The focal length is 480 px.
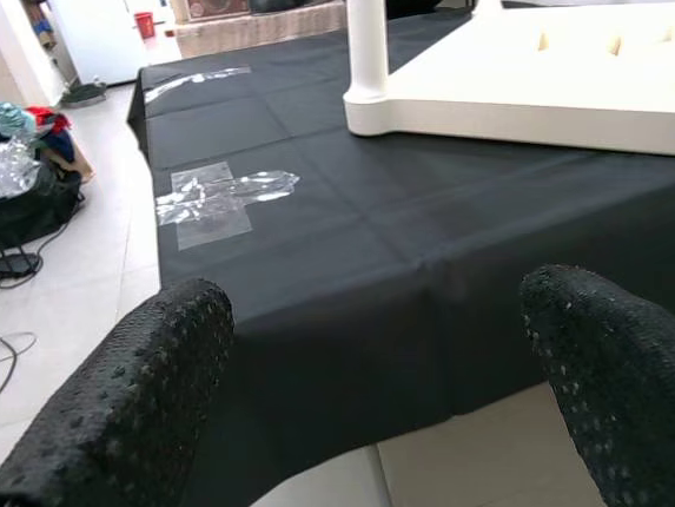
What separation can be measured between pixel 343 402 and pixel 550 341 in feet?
0.641

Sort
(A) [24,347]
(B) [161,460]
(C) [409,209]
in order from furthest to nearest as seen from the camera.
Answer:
1. (A) [24,347]
2. (C) [409,209]
3. (B) [161,460]

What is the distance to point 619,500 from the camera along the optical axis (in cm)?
7.1

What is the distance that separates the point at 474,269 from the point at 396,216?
76mm

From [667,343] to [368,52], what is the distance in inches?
16.41

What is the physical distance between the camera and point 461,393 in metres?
0.283

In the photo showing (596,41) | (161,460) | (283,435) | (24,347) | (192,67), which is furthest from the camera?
(24,347)

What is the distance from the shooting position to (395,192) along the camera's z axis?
0.363m

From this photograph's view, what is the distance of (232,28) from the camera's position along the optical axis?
4.625 feet

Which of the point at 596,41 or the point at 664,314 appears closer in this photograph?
the point at 664,314

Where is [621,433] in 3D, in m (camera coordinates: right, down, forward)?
(0.041, 0.026, 0.069)

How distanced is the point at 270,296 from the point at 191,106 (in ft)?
1.413

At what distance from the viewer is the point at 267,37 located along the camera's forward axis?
144.3 centimetres

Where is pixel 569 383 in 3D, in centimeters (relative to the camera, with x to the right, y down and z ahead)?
(4.0, 2.3, 8.3)

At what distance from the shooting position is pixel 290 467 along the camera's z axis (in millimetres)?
272

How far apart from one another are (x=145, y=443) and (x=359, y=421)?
22.6 centimetres

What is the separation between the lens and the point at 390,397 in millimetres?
275

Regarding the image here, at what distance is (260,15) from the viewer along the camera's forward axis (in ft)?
4.641

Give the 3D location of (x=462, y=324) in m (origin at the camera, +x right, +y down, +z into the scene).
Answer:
(0.071, 0.040, 0.272)

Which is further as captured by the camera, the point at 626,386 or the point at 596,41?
the point at 596,41

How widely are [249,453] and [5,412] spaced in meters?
1.206

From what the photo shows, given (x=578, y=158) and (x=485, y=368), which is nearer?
(x=485, y=368)

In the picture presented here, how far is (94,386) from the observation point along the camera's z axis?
0.063 metres
